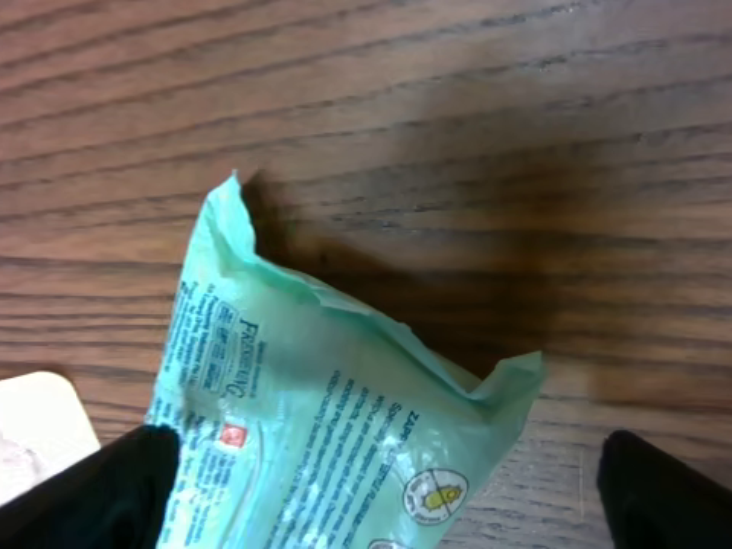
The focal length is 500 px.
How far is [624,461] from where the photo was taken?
8.3 cm

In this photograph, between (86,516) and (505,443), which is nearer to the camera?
(86,516)

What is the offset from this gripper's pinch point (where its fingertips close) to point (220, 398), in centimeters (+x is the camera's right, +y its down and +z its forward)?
(-3.5, -0.8, 1.2)

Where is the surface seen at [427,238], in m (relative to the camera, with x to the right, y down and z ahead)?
(0.014, -0.008, 0.108)

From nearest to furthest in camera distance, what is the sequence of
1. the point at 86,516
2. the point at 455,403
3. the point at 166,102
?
the point at 86,516 → the point at 455,403 → the point at 166,102

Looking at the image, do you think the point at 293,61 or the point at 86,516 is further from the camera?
the point at 293,61

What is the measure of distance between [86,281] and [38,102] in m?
0.05

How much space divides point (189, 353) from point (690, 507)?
0.311 feet

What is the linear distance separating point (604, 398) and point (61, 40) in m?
0.15

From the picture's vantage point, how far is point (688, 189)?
0.09 meters

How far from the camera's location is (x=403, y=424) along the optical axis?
0.09m

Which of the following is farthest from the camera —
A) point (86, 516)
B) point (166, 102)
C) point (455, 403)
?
point (166, 102)

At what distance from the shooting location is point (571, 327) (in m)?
0.10

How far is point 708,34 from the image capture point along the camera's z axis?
8.6 centimetres

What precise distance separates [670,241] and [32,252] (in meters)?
0.16

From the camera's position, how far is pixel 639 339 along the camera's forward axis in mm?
101

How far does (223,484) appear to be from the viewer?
10.9 centimetres

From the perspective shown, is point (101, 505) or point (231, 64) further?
point (231, 64)

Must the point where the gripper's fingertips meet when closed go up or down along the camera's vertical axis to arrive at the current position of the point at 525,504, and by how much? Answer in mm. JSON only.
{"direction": "down", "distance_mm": 21}

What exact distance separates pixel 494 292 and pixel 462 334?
0.01 m

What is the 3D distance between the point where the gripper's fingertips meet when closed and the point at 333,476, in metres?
0.01

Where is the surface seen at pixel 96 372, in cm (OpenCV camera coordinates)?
(-7.5, 2.7, 14.1)

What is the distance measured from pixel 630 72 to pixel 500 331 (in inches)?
2.27

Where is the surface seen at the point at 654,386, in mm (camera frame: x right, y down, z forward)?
(62, 24, 103)

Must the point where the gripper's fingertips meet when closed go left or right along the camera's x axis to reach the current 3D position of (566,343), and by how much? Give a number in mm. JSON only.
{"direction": "right", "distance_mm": 39}

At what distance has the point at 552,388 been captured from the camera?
0.356 ft

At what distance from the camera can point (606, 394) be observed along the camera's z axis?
10.6 cm
